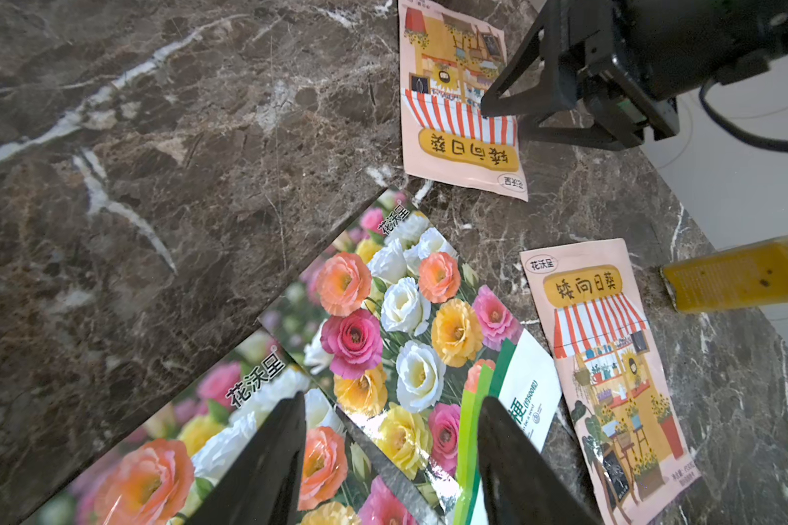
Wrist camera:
Prompt: Suppose a check flags an error unless the flower packet @ column 595, row 325 sits right of the gripper from the camera's view. Would the check pass?
Response: Yes.

Prompt: After rotating the image 180 degrees, is the flower-print seed packet @ column 390, row 319 on the right or left of the flower packet @ column 595, row 325?
Response: Right.

